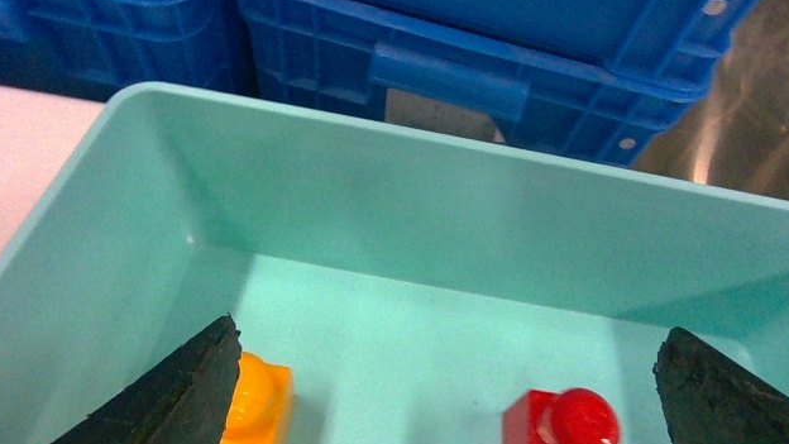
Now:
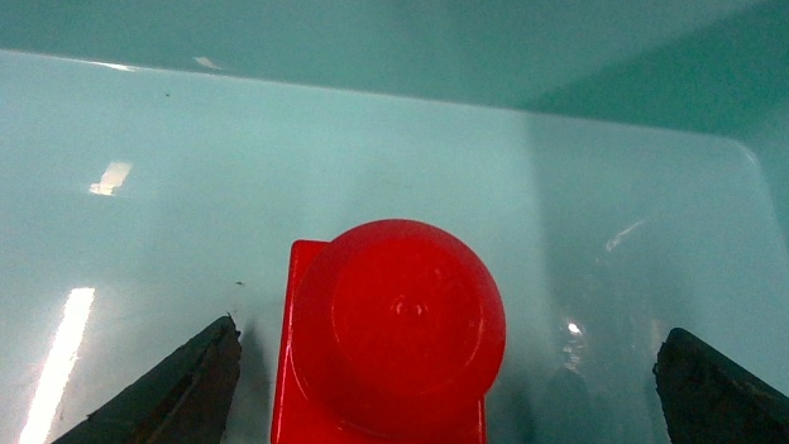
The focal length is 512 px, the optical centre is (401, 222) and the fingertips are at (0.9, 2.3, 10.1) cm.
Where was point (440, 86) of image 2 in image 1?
[566, 302]
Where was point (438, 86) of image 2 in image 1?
[564, 302]
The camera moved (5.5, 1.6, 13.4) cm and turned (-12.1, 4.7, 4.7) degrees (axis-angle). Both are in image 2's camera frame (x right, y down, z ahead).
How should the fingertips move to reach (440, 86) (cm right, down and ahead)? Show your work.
In image 1: (566, 302)
Lens distortion: small
Corrected for the turn = (566, 302) rotated by (12.1, -4.7, -4.7) degrees = (521, 181)
Disparity in y = 181 − 86 = 95 px
Pixels from centre = 181 − 222 = -41 px
Depth = (focal length × move down − pixels from centre × move ahead) ÷ disparity = (512 × 1.6 − (-41) × 13.4) ÷ 95 = (819.2 − (-549.4)) ÷ 95 = 1368.6 ÷ 95 = 14.4 cm
Right of the camera = (x − centre x) × depth ÷ focal length = (440 − 401) × 14.4 ÷ 512 = 1.1 cm
Down from the camera = (y − centre y) × depth ÷ focal length = (86 − 222) × 14.4 ÷ 512 = -3.8 cm
From the fingertips = (right, down, depth) − fingertips = (1.1, -3.8, 14.4) − (0.9, 2.3, 10.1) = (0.2, -6.1, 4.3) cm
Would the fingertips close on that exact spot? no
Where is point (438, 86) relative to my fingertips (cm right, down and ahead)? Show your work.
In image 1: (564, 302)
Lens distortion: small
Corrected for the turn = (564, 302) rotated by (12.1, -4.7, -4.7) degrees = (519, 181)
Disparity in y = 181 − 86 = 95 px
Pixels from centre = 181 − 222 = -41 px
Depth = (focal length × move down − pixels from centre × move ahead) ÷ disparity = (512 × 1.6 − (-41) × 13.4) ÷ 95 = (819.2 − (-549.4)) ÷ 95 = 1368.6 ÷ 95 = 14.4 cm
Right of the camera = (x − centre x) × depth ÷ focal length = (438 − 401) × 14.4 ÷ 512 = 1.0 cm
Down from the camera = (y − centre y) × depth ÷ focal length = (86 − 222) × 14.4 ÷ 512 = -3.8 cm
From the fingertips = (right, down, depth) − fingertips = (1.0, -3.8, 14.4) − (0.9, 2.3, 10.1) = (0.1, -6.1, 4.3) cm
Would the fingertips close on that exact spot? no
